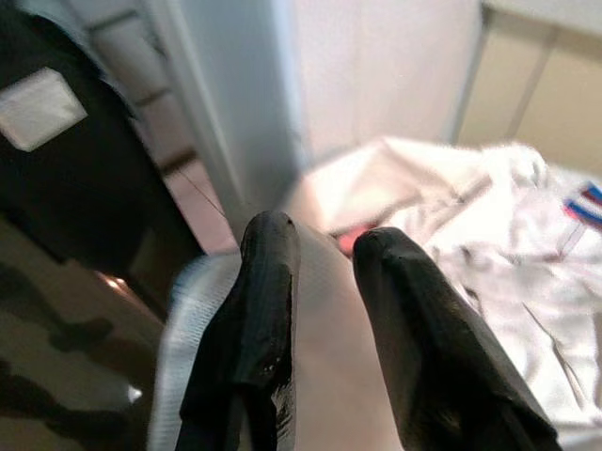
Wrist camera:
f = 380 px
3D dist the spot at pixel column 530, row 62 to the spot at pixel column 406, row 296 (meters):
0.371
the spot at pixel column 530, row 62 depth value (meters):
0.346
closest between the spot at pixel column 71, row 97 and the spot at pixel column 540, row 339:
spot at pixel column 540, row 339
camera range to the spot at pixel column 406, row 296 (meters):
0.069
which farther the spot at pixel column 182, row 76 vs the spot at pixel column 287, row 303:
spot at pixel column 182, row 76
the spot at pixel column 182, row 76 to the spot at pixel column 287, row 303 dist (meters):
0.317
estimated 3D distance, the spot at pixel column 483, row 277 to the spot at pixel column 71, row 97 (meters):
0.381
